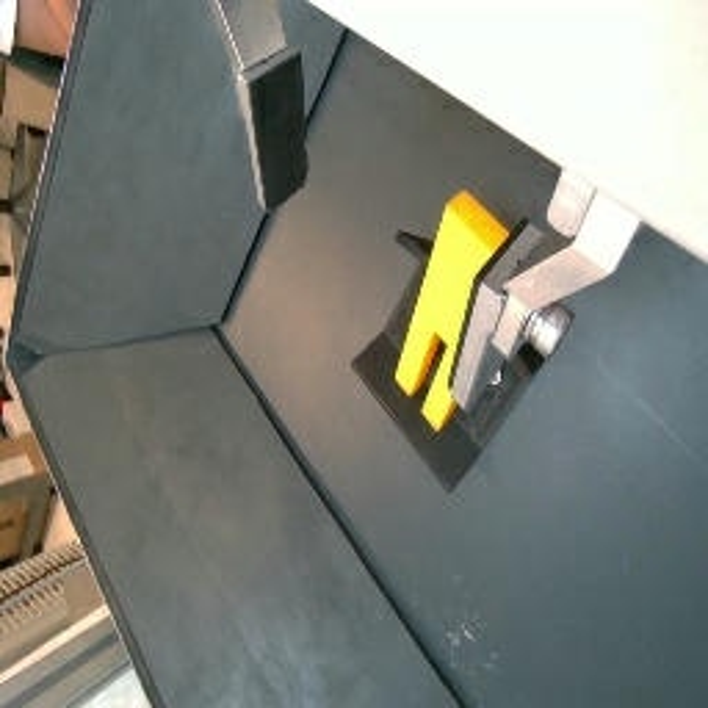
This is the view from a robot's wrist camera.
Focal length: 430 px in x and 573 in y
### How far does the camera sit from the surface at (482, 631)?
Estimated at 0.381 meters.

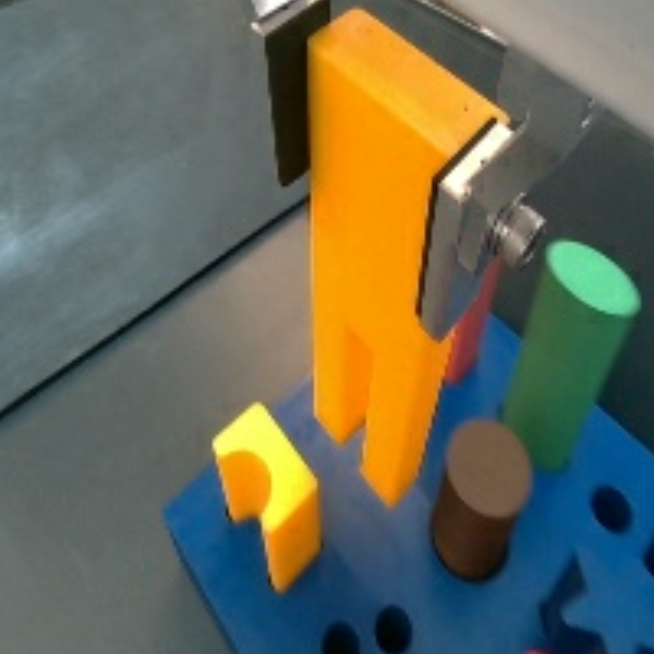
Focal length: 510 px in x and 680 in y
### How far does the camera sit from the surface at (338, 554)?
Estimated at 0.272 meters.

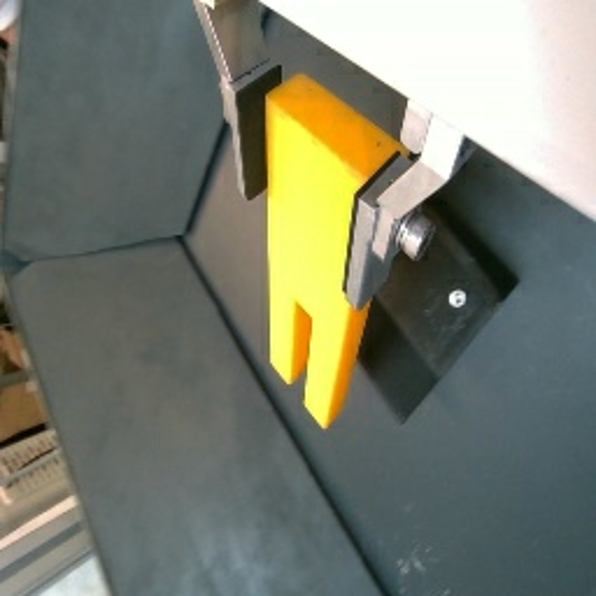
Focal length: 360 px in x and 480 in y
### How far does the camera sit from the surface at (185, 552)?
Estimated at 0.349 meters.

